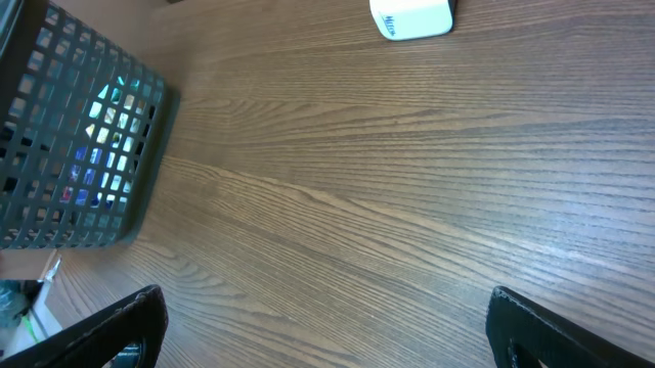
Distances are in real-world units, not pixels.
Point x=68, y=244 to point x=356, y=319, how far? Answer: 507 mm
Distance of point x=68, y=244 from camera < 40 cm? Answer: No
